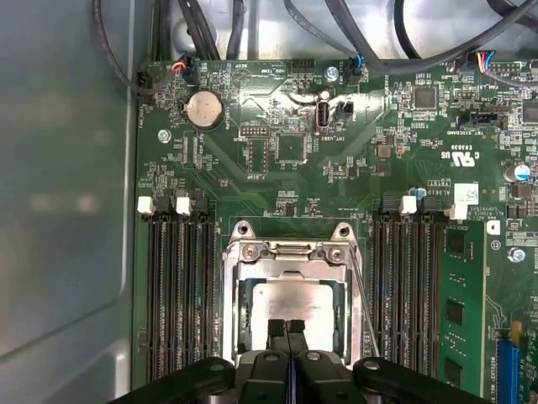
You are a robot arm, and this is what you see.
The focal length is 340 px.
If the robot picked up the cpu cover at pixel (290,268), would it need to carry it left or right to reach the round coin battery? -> Left
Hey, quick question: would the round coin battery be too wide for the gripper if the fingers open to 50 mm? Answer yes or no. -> No
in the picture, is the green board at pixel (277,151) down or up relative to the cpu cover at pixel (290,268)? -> Up
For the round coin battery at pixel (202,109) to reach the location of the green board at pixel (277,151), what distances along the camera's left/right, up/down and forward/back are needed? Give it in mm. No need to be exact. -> Right: 42 mm, down: 23 mm and forward: 3 mm
